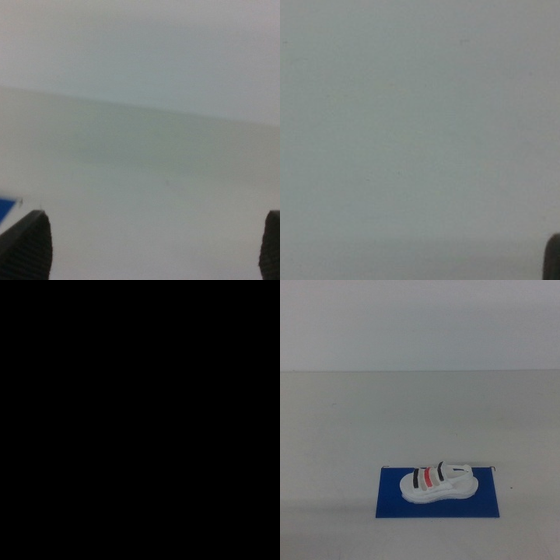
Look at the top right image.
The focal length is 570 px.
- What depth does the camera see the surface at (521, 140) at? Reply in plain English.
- From where the picture was taken, the surface at (521, 140) is about 39.0 cm away.
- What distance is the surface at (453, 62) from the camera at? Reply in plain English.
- In this image, the depth of the surface at (453, 62) is roughly 48.0 cm.
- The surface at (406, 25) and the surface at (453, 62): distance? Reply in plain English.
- The surface at (453, 62) lies at a distance from the surface at (406, 25) of about 8.8 cm.
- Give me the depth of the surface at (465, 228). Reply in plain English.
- Looking through the camera, the surface at (465, 228) is about 31.8 cm away.
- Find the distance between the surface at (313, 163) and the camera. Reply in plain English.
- In this image, the depth of the surface at (313, 163) is roughly 36.1 cm.
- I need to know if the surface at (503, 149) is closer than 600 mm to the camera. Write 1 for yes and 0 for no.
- 1
